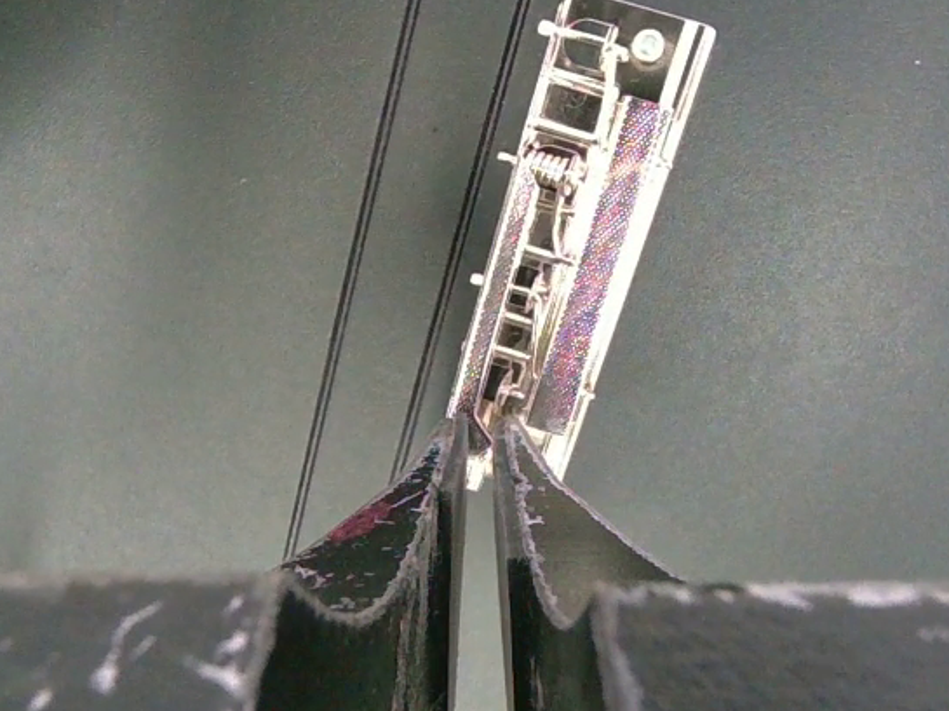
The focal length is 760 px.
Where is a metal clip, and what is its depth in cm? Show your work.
Position in the image: (629, 51)
Opposite edges: (504, 207), (639, 253)
Size in pixels = √((639 − 504)² + (253 − 207)²) = 143 px
True size ≈ 2.8 cm
Distance = focal length × true size ÷ size in pixels = 760 × 2.8 ÷ 143 = 14.9 cm
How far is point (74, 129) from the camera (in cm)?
15.4
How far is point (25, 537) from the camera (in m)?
0.183
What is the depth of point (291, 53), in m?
0.146
